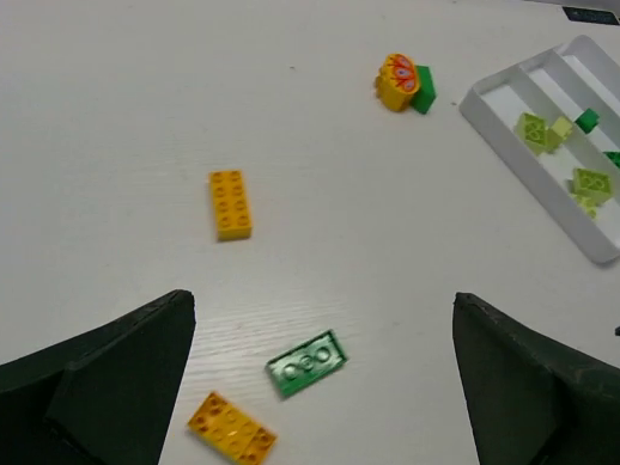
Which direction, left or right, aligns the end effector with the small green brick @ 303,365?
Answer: left
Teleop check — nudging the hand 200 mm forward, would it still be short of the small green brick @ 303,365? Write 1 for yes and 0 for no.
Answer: 0
